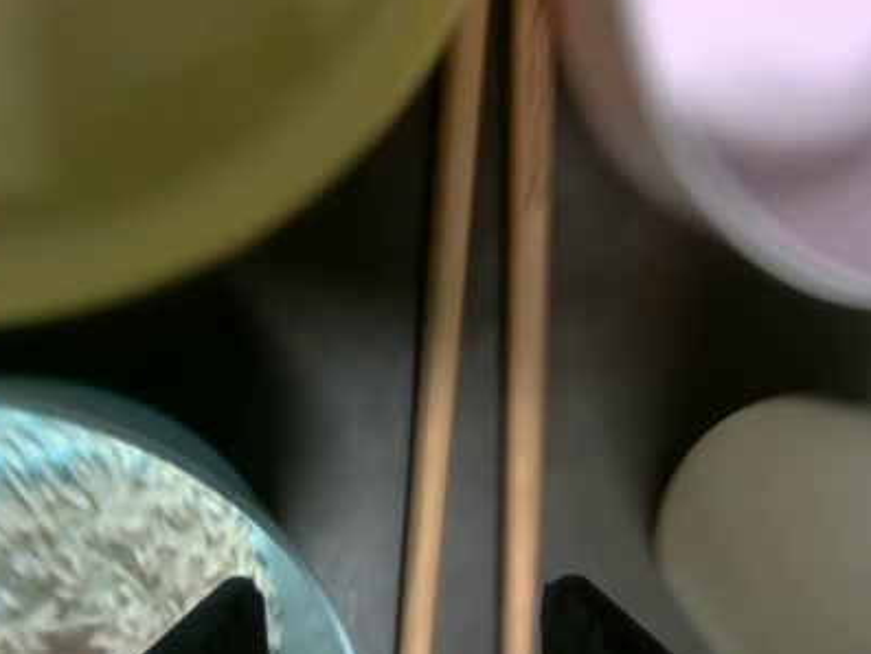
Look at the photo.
- If the robot shifts sideways to the camera's left, does it go away from or toward the yellow plate at pixel (x=264, y=126)?
- toward
- If someone accidentally deleted half the image and the part of the yellow plate at pixel (x=264, y=126) vanished, which half went, right or left?
- left
